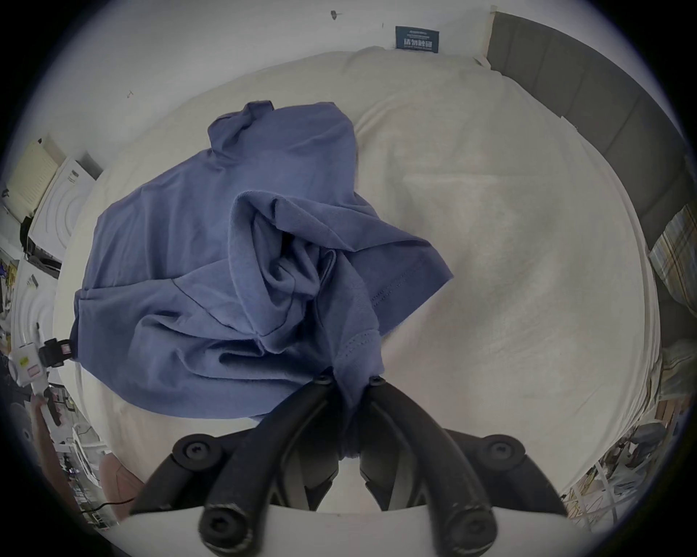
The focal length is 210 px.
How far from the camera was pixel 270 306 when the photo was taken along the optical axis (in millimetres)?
108

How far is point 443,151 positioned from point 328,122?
0.12m

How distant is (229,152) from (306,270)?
192 mm

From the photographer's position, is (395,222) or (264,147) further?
(264,147)

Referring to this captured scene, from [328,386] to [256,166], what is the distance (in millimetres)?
204

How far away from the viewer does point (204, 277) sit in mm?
139

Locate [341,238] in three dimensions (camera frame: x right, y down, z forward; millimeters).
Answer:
(-5, -26, 132)

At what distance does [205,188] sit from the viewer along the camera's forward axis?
180 millimetres

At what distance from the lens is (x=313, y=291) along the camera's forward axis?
0.12 metres

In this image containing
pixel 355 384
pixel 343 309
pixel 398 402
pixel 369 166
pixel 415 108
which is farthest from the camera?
pixel 415 108

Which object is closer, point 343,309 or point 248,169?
point 343,309

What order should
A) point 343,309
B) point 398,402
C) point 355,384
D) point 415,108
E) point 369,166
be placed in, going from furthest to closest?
point 415,108, point 369,166, point 343,309, point 355,384, point 398,402

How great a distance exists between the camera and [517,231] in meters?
0.14

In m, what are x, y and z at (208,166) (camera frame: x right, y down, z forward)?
(-0.170, -0.136, 0.188)

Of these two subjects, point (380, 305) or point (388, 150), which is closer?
point (380, 305)

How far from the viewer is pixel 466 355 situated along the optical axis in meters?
0.12

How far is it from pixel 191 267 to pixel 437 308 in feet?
0.69

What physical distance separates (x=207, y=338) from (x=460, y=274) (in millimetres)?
196

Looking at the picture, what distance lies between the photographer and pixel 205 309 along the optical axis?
13.3cm

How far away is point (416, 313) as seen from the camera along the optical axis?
0.13 m

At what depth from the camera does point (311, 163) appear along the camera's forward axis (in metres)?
0.17

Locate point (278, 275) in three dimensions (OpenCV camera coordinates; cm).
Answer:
(-4.1, -0.2, 11.7)

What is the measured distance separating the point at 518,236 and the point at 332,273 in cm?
16.4
